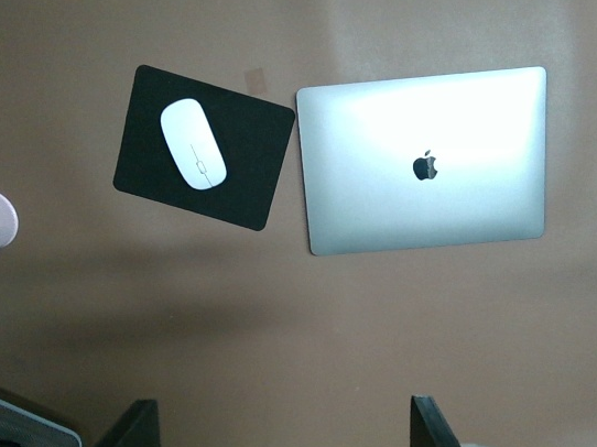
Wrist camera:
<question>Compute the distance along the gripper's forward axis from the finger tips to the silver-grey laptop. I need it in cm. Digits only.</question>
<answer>38.4</answer>
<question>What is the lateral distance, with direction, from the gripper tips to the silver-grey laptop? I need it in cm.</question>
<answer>right: 13.9</answer>
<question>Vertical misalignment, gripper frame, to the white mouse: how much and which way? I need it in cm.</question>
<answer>up: 16.3</answer>
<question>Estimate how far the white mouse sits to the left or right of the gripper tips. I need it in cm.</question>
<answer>left: 14.2</answer>
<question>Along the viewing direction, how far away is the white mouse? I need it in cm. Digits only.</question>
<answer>52.0</answer>
